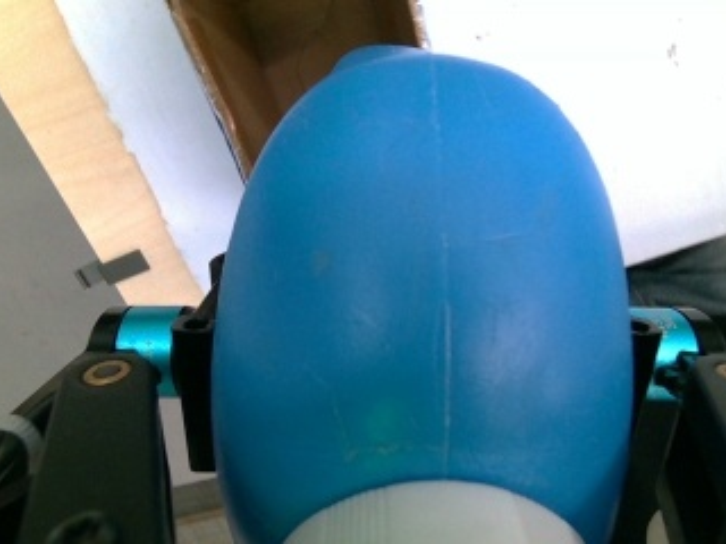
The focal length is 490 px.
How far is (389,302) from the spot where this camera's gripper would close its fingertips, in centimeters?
4.8

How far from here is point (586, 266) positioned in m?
0.07

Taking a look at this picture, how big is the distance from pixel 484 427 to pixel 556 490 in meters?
0.01

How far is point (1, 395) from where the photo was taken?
1.33 m

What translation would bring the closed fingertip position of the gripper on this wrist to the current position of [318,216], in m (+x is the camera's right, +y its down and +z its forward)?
(-0.013, -0.015, -0.044)

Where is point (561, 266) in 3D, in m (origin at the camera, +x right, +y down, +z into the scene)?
(0.027, -0.001, 0.069)

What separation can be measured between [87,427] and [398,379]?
0.130 feet

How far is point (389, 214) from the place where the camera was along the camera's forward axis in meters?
0.07

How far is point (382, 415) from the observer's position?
6.3 cm

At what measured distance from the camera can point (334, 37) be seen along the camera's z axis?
0.36 metres

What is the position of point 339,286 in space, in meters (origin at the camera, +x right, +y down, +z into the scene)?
(-0.003, 0.002, 0.067)

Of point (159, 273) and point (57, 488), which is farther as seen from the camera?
point (159, 273)

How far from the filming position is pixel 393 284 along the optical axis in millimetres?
66

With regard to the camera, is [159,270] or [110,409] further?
[159,270]

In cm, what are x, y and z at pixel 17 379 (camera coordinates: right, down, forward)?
(-94.7, 29.5, 131.2)

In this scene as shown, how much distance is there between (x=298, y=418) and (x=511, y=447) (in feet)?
0.09

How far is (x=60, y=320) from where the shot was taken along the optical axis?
1.24 meters

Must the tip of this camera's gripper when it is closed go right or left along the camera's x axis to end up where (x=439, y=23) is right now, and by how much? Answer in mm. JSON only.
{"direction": "right", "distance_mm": 48}

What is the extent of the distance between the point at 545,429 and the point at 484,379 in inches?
0.41

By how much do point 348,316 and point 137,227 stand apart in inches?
16.23

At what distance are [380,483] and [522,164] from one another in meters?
0.05

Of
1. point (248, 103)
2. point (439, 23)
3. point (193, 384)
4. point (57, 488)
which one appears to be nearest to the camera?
point (57, 488)

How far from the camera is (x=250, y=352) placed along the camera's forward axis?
6.9cm

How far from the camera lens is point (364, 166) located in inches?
2.78

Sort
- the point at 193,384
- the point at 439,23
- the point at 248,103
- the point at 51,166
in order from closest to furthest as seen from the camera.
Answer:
the point at 193,384 → the point at 248,103 → the point at 439,23 → the point at 51,166

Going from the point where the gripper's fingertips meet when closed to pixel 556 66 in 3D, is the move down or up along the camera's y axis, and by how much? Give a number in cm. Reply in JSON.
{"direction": "up", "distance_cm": 16.1}

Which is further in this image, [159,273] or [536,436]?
[159,273]
